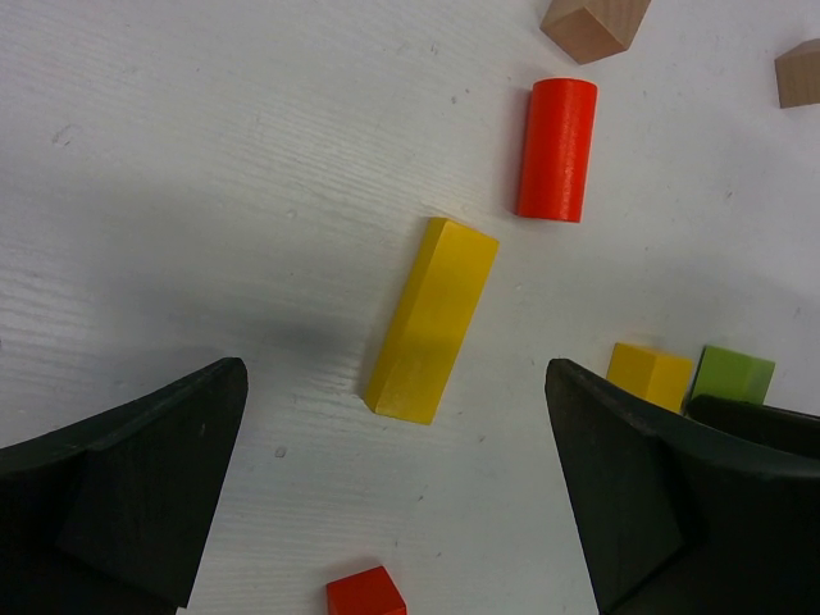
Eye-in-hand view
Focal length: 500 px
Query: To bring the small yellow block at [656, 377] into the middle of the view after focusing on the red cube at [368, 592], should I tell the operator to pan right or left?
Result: right
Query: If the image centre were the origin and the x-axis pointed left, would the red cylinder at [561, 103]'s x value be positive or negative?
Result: negative
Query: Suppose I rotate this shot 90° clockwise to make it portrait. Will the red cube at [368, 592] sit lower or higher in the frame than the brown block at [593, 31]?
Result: higher
